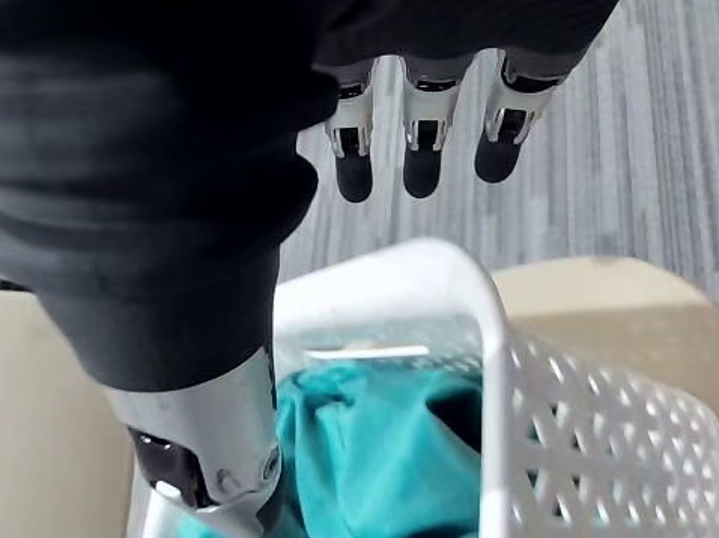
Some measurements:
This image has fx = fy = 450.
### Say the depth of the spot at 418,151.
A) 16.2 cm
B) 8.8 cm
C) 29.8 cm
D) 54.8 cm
A) 16.2 cm

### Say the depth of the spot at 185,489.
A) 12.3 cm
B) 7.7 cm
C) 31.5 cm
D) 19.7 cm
B) 7.7 cm

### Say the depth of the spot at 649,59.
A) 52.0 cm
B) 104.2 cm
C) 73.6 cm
C) 73.6 cm

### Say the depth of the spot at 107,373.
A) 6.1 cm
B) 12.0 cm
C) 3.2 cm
A) 6.1 cm

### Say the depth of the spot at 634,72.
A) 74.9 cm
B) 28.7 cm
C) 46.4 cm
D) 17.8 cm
A) 74.9 cm

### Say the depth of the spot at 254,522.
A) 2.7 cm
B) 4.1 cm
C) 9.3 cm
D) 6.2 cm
C) 9.3 cm

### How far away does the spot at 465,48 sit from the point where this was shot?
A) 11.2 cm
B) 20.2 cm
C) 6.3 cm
C) 6.3 cm

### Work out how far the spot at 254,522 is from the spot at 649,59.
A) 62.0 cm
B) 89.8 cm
B) 89.8 cm

